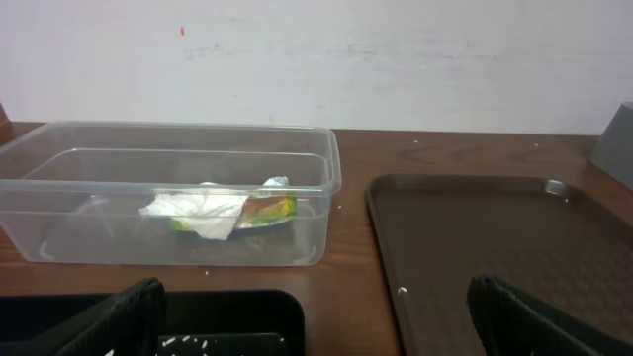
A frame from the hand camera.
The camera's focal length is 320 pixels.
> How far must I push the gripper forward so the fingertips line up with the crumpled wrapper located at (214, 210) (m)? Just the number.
0.159
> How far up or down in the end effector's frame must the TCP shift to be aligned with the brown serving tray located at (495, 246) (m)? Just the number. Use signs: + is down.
0.150
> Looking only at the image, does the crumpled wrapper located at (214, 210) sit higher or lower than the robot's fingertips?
higher
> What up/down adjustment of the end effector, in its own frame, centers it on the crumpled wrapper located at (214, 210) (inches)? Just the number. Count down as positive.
2.8
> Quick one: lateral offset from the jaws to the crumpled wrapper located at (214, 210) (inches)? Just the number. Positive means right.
-3.4
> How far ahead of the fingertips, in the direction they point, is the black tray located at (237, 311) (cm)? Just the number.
10.6
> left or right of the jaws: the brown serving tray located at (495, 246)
right
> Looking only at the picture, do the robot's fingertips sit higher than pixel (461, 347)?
yes
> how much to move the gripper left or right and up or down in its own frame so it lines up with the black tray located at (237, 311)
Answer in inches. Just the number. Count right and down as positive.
(-2.5, 5.1)
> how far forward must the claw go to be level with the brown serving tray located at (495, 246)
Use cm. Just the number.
21.2
